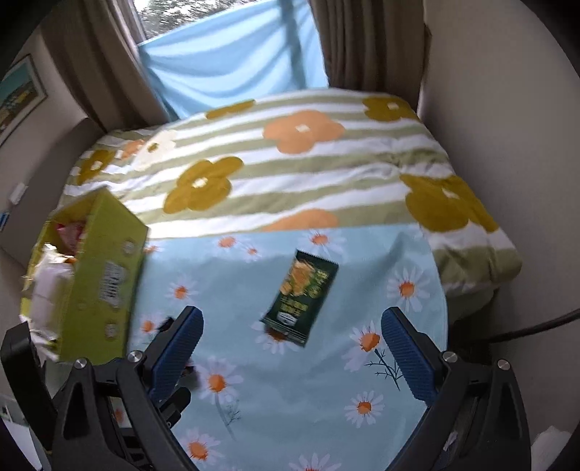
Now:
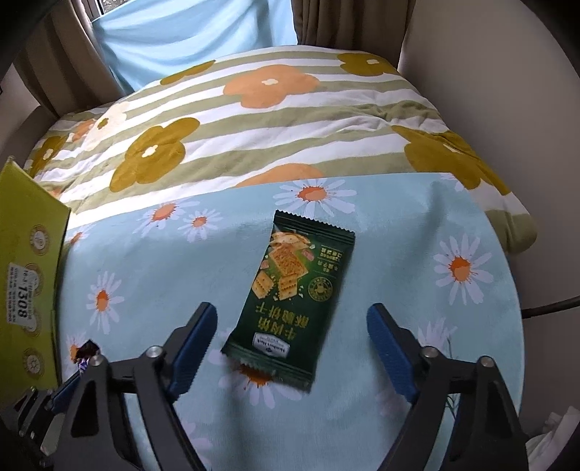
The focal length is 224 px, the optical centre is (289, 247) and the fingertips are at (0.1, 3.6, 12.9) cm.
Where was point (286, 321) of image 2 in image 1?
[296, 306]
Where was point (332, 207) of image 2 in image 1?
[328, 249]
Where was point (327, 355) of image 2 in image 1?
[315, 328]
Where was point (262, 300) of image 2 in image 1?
[284, 295]
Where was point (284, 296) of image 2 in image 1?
[296, 294]
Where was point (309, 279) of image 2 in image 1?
[309, 286]
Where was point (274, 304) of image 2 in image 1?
[290, 297]
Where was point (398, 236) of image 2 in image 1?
[367, 267]
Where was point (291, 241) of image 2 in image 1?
[303, 266]
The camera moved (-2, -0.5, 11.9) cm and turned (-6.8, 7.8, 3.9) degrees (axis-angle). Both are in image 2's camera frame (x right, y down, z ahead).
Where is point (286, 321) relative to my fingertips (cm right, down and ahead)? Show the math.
Same point in image 1: (296, 306)
Lens distortion: small
Corrected for the turn = (296, 306) rotated by (6.8, -7.8, -3.9) degrees = (269, 279)
Parallax in y = 279 - 321 = -42 px
Pixels from centre = 279 - 247 = 32 px
Depth = (focal length * move down - pixels from centre * move ahead) / parallax = (224 * (-0.5) - 32 * 11.9) / (-42) = (-112 - 380.8) / (-42) = -492.8 / (-42) = 11.7 cm
Right of the camera = (x - centre x) * depth / focal length = (286 - 289) * 11.7 / 224 = -0.2 cm
Down from the camera = (y - centre y) * depth / focal length = (321 - 247) * 11.7 / 224 = 3.9 cm
From the fingertips = (right, down, depth) - fingertips = (-0.2, 3.9, 11.7) - (0.1, 3.6, 12.9) = (-0.3, 0.3, -1.2) cm
Between the fingers? yes
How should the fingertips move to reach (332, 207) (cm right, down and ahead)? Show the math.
Same point in image 1: (328, 249)
Lens distortion: small
Corrected for the turn = (328, 249) rotated by (6.8, -7.8, -3.9) degrees = (296, 221)
Parallax in x = 296 - 332 = -36 px
Pixels from centre = 296 - 289 = 7 px
Depth = (focal length * move right - pixels from centre * move ahead) / parallax = (224 * (-2) - 7 * 11.9) / (-36) = (-448 - 83.3) / (-36) = -531.3 / (-36) = 14.8 cm
Right of the camera = (x - centre x) * depth / focal length = (332 - 289) * 14.8 / 224 = 2.8 cm
Down from the camera = (y - centre y) * depth / focal length = (207 - 247) * 14.8 / 224 = -2.6 cm
From the fingertips = (right, down, depth) - fingertips = (2.8, -2.6, 14.8) - (0.1, 3.6, 12.9) = (2.7, -6.2, 1.9) cm
Between the fingers? no
